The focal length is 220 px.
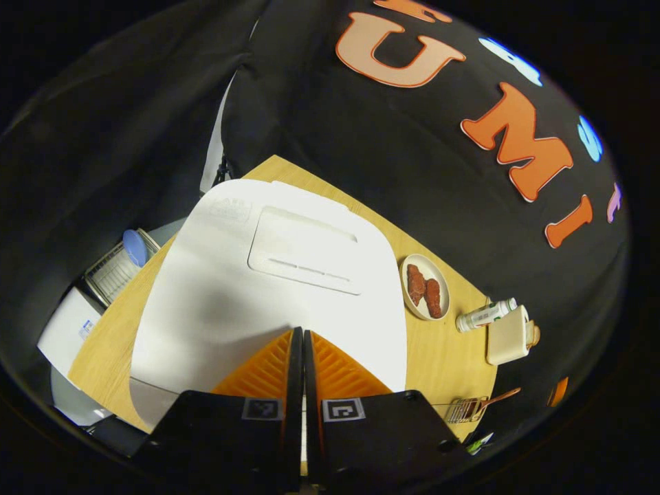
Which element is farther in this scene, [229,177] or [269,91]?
[229,177]

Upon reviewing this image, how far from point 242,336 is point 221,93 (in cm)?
84.4

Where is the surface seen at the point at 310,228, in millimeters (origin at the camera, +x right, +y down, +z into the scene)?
(-20, -23, 230)

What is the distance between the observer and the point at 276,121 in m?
0.644

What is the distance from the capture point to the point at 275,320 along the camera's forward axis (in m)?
0.154

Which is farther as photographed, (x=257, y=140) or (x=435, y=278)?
(x=257, y=140)

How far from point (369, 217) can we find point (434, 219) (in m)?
0.264

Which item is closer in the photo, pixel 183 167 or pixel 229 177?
pixel 183 167

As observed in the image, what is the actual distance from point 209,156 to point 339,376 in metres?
1.085

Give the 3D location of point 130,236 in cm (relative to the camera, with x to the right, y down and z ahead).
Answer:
(-78.7, -5.3, 60.7)

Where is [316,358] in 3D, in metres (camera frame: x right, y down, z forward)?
(-0.006, 0.072, 0.110)

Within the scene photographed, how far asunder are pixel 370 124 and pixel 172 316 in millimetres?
669

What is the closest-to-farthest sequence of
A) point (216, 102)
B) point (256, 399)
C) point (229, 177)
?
point (256, 399), point (216, 102), point (229, 177)

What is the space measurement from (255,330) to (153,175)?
2.533ft

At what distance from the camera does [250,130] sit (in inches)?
27.04

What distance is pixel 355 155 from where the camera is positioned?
2.103ft

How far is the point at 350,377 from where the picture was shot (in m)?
0.092

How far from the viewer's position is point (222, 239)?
172mm

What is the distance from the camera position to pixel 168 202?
30.07 inches

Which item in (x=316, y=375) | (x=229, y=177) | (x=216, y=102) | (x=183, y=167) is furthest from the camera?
(x=229, y=177)

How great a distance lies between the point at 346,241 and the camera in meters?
0.244

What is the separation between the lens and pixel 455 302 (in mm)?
620

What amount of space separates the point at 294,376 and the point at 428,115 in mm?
663
